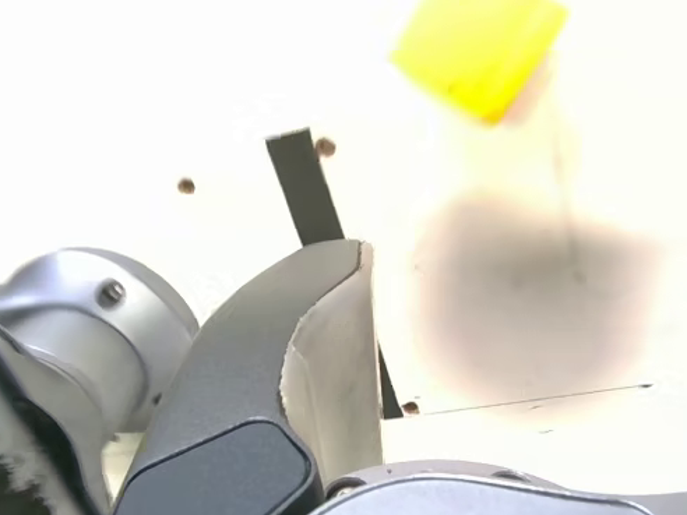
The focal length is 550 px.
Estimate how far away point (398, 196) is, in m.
0.227
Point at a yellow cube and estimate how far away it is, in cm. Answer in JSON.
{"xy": [483, 30], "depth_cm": 15.9}
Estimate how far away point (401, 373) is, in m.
0.268
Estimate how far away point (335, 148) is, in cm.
22.1
